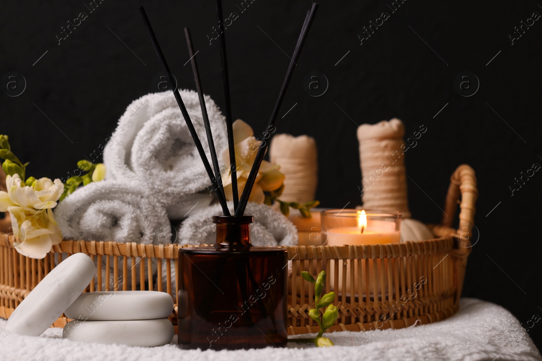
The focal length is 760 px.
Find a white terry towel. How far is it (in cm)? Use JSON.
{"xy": [164, 149], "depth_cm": 63.0}
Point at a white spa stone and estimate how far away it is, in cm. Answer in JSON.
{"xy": [121, 331], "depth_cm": 50.5}
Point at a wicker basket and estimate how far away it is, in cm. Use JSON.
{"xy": [356, 303], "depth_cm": 58.1}
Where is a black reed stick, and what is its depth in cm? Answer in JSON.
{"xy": [227, 102], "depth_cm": 51.7}
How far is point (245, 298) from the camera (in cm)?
48.3
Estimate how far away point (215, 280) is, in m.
0.48
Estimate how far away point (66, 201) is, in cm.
59.5
